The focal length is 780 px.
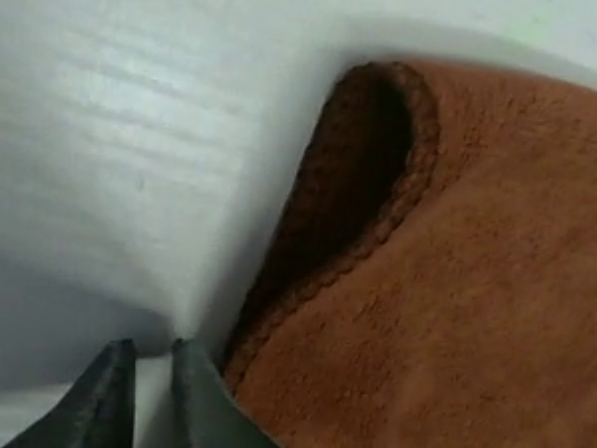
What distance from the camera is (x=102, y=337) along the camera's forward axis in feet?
0.464

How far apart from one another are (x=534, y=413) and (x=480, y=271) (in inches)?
2.44

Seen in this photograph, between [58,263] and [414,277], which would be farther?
[414,277]

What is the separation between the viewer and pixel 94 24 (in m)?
0.112

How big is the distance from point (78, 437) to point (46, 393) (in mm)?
54

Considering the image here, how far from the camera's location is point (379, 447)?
0.623 ft

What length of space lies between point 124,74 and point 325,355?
0.251 feet

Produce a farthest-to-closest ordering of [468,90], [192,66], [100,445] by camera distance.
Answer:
1. [468,90]
2. [192,66]
3. [100,445]

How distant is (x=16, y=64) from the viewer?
0.356 ft

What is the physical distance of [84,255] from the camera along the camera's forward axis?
0.131 metres

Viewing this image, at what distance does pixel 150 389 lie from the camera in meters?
0.154

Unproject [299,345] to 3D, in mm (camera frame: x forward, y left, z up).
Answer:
(159, 0, -25)

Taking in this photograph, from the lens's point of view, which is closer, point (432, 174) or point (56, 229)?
point (56, 229)

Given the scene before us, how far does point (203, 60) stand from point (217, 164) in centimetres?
1.9

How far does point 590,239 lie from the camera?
0.618 feet

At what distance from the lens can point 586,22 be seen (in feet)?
0.523

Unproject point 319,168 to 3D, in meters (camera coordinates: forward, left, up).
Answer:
(0.142, -0.003, 0.010)

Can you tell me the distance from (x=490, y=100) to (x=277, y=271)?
0.166 ft

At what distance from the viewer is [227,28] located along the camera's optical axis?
0.402 feet

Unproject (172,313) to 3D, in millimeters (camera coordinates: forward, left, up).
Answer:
(146, 24, -17)

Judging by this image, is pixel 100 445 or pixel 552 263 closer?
pixel 100 445

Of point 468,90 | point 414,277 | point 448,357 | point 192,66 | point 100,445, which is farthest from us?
point 448,357

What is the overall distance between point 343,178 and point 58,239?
0.052 m
